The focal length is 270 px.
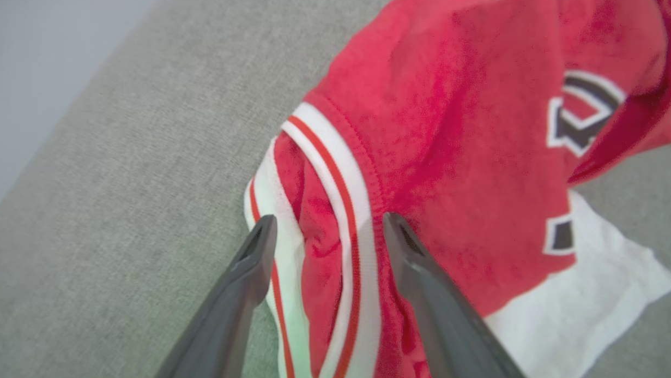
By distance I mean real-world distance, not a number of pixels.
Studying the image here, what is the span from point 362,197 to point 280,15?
15.8 cm

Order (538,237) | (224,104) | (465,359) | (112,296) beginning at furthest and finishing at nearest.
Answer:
(224,104)
(112,296)
(538,237)
(465,359)

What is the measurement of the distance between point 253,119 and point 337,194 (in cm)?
8.5

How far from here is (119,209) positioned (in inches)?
5.90

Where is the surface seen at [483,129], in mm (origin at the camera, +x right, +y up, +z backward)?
(51, 21, -93)

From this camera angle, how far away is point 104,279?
0.138 m

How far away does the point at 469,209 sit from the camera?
0.315 feet

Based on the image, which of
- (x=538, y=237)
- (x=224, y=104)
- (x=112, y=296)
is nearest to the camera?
(x=538, y=237)

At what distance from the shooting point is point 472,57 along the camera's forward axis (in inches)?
3.78

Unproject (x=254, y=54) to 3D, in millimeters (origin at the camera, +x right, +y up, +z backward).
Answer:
(-55, 90, -177)

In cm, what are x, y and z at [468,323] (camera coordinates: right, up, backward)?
(3.0, -3.1, -6.3)

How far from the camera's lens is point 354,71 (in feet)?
0.364

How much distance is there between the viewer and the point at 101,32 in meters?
0.288

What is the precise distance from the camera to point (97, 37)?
0.287 metres

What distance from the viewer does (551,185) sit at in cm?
8.2

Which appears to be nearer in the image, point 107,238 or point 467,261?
point 467,261

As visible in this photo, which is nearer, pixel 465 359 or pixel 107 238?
pixel 465 359

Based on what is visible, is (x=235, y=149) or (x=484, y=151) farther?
(x=235, y=149)

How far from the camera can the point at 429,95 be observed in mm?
103

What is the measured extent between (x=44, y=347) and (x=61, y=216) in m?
0.070

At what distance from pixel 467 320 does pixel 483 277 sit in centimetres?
3.9

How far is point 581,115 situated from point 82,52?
430 mm

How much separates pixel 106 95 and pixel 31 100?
0.169 metres
